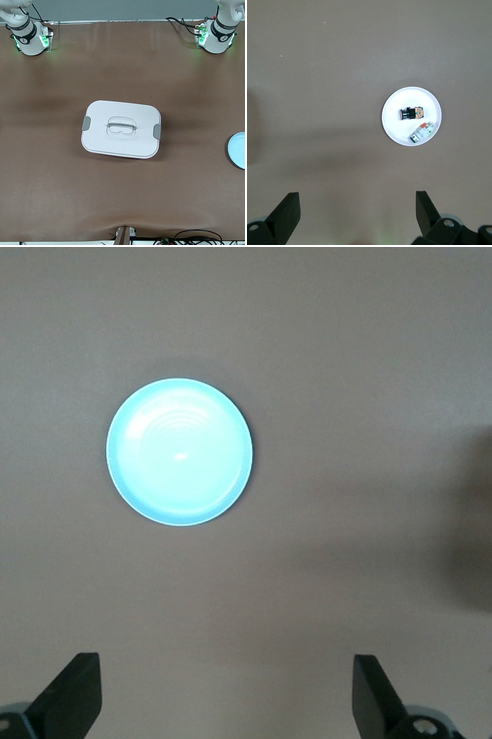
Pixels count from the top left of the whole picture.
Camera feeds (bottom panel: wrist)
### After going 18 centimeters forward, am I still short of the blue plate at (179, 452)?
Yes

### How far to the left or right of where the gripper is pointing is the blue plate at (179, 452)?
Left 9 centimeters

